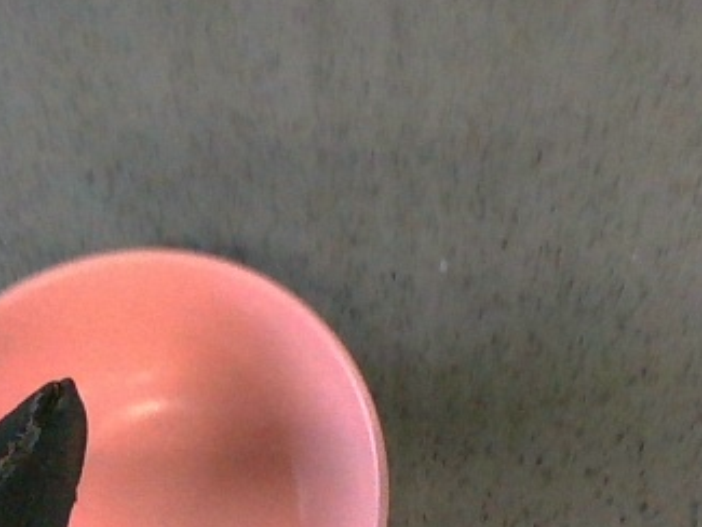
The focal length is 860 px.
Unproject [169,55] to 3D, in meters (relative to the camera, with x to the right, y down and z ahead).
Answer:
(-0.077, -0.089, 0.358)

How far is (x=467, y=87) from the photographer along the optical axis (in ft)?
1.11

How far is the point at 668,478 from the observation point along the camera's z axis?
0.26 meters

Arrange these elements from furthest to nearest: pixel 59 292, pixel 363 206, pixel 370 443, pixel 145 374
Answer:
pixel 363 206 → pixel 145 374 → pixel 59 292 → pixel 370 443

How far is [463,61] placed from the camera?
0.34m

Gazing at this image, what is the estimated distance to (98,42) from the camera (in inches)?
14.37

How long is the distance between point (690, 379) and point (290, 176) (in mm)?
155

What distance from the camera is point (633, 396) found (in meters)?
0.27

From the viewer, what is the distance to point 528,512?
0.26 meters

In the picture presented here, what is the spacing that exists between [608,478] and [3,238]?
0.23 metres

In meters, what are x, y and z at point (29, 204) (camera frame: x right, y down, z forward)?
(-0.124, -0.023, 0.327)

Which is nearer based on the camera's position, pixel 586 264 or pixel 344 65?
pixel 586 264

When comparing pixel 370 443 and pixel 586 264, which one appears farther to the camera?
pixel 586 264

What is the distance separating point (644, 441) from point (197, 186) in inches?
7.06

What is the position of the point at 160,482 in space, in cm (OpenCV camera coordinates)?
(-5.9, 6.8, 27.1)

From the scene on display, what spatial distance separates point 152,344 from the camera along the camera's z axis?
10.71 inches

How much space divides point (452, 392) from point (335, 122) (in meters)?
0.12

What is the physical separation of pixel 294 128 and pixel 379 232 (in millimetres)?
58

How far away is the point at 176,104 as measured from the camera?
34.5 centimetres

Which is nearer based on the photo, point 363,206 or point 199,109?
point 363,206

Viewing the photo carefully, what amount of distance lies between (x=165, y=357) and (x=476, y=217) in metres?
0.12

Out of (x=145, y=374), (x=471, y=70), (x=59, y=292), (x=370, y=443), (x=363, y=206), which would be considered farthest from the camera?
(x=471, y=70)

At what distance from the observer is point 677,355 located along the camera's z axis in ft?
0.92
